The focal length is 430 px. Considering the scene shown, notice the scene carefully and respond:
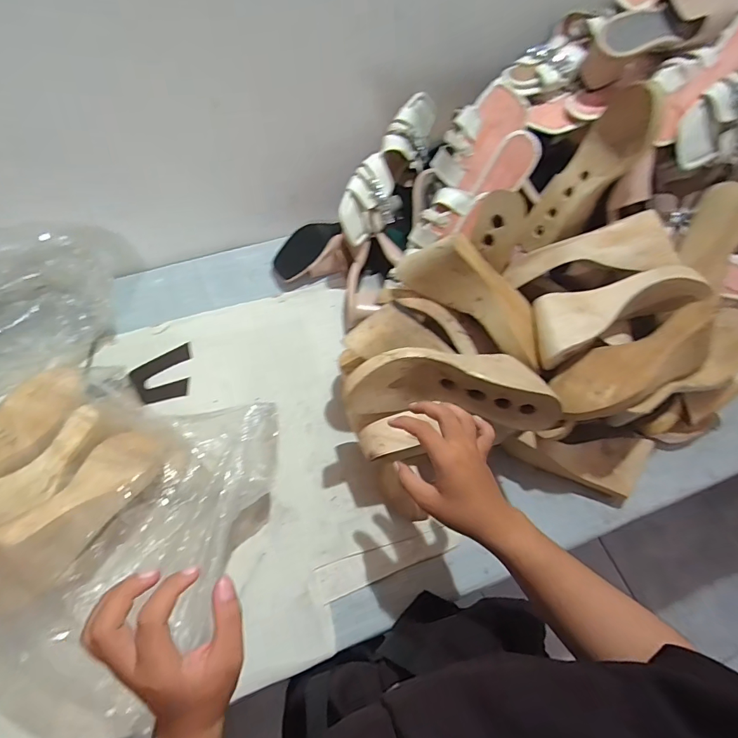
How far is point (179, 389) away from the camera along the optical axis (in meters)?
0.67

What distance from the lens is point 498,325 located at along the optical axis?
0.53 m

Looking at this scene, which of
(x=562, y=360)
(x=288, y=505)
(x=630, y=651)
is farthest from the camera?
(x=288, y=505)

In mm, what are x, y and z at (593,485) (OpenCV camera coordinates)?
(301, 157, 577)

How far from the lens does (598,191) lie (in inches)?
23.17

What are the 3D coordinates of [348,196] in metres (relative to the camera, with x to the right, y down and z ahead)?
(-0.032, -0.268, 0.670)

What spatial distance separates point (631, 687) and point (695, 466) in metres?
0.54

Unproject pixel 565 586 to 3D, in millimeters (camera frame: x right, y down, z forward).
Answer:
(168, 186, 366)

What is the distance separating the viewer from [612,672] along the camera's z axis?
24.6 centimetres

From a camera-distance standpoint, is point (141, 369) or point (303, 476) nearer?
point (303, 476)

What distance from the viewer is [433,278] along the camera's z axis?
0.54m

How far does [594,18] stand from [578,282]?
349mm

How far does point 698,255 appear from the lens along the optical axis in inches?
22.66

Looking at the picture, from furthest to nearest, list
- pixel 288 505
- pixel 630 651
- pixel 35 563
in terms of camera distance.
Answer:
pixel 288 505, pixel 35 563, pixel 630 651

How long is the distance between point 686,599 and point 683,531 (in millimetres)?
210

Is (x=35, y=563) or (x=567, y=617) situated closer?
(x=567, y=617)

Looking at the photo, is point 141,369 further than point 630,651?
Yes

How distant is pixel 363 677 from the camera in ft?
1.41

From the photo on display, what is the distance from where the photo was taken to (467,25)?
2.301 ft

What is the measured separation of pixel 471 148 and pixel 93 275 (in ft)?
1.92

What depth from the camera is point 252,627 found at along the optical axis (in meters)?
0.50

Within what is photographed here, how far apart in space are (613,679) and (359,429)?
1.170ft

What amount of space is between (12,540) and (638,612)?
0.58 meters
